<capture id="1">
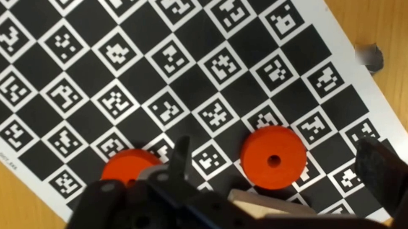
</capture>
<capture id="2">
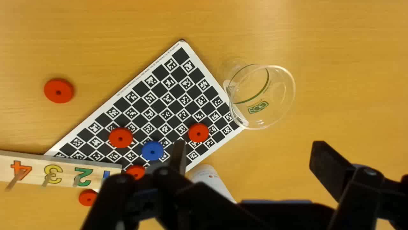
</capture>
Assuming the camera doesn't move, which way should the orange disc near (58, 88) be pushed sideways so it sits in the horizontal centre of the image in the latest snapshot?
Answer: Right.
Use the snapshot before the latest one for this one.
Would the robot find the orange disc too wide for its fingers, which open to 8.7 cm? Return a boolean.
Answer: False
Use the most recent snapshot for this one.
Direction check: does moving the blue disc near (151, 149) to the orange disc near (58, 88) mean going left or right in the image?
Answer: Left.
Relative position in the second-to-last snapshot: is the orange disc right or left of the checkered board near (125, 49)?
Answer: Right.
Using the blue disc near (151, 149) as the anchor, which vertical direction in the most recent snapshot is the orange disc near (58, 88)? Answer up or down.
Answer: Up.
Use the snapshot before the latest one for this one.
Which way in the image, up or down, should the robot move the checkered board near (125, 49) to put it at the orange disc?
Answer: Down.
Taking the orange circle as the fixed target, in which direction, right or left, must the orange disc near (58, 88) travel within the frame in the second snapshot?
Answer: Right.
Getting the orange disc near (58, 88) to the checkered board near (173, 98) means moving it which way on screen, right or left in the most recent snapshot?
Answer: Right.
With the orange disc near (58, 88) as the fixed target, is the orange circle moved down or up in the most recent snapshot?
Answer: Up.
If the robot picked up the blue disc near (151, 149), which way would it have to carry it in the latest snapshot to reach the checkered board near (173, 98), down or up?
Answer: Up.
